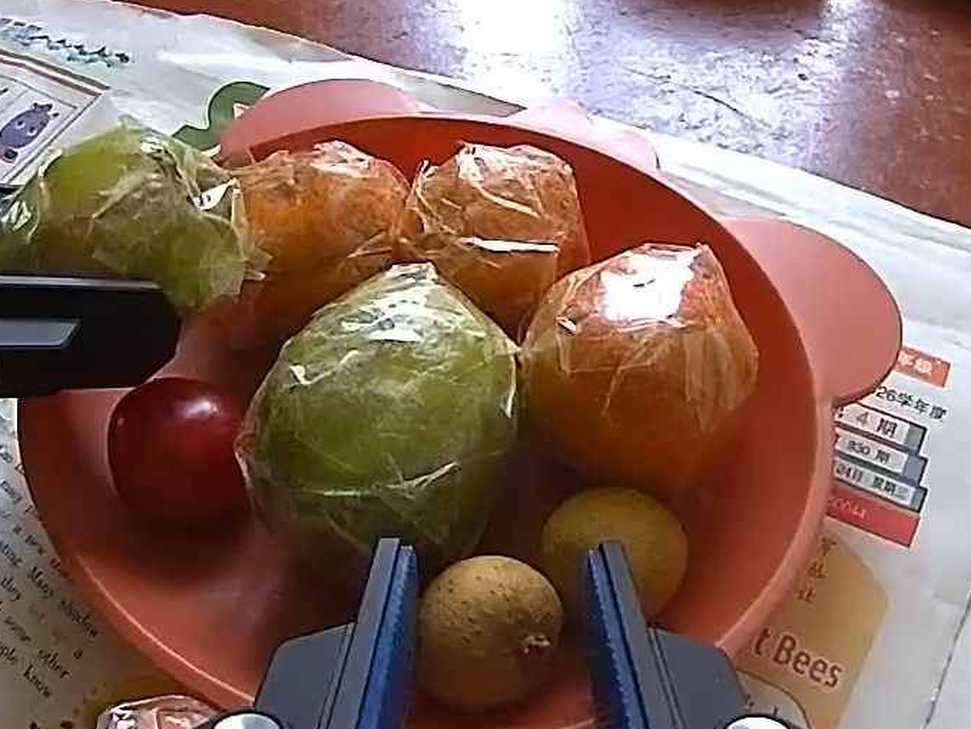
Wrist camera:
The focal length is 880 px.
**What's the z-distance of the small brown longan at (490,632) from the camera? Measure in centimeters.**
12.4 centimeters

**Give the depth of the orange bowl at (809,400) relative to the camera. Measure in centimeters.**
14.4 centimeters

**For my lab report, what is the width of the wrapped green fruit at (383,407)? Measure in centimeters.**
4.1 centimeters

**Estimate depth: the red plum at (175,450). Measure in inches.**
5.9 inches

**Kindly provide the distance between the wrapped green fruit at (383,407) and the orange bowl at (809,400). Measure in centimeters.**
7.2 centimeters

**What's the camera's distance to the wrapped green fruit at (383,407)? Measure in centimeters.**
13.2 centimeters

